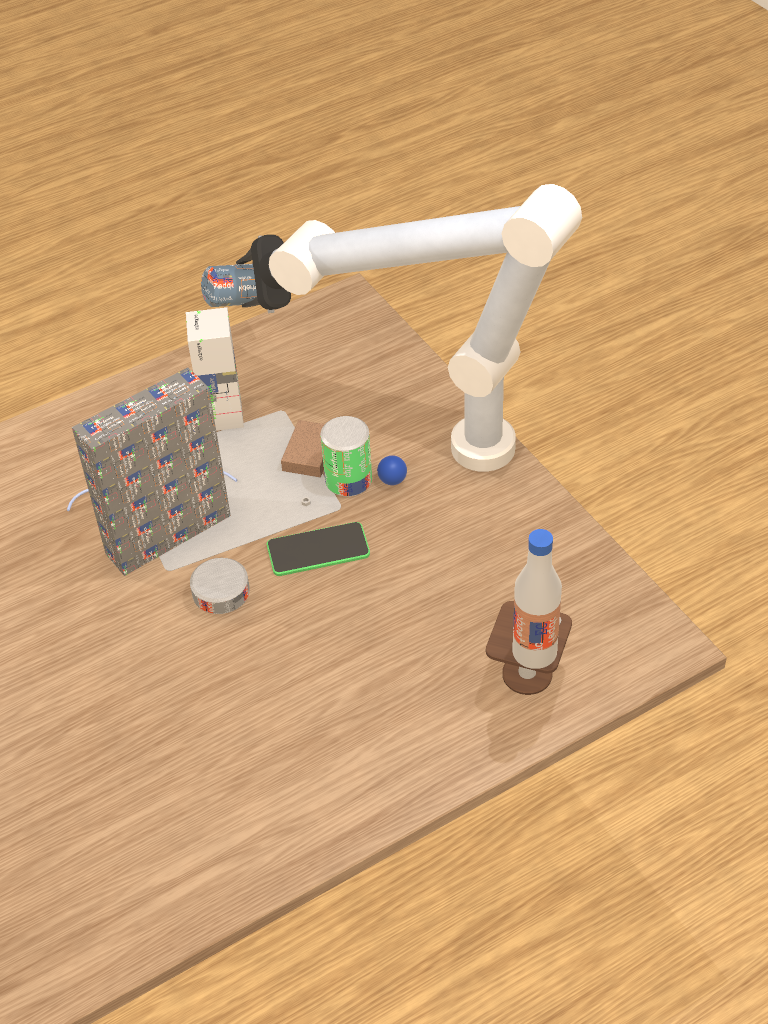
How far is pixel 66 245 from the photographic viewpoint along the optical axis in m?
4.06

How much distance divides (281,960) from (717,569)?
1223 mm

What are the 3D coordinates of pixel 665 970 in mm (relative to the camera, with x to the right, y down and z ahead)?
(481, 784, 2654)

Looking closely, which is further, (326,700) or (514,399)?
(514,399)

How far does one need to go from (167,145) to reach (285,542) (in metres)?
2.31

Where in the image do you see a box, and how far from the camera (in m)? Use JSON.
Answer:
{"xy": [154, 470], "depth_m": 2.226}

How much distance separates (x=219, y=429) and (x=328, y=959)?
3.089 ft

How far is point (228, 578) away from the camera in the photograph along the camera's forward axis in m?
2.27

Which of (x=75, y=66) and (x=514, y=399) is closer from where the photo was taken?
(x=514, y=399)

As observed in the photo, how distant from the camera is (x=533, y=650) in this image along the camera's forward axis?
2038mm

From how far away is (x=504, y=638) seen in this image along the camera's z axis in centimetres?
210.3

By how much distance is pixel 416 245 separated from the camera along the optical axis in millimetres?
2168

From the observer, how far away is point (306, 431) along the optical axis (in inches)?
97.61

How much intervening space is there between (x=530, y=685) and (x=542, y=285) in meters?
1.91

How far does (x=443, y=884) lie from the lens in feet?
9.12

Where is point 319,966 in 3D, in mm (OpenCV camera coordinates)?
(-112, 786, 2684)

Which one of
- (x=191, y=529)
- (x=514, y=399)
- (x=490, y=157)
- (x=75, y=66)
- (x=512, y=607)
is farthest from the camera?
(x=75, y=66)

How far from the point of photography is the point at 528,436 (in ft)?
11.55
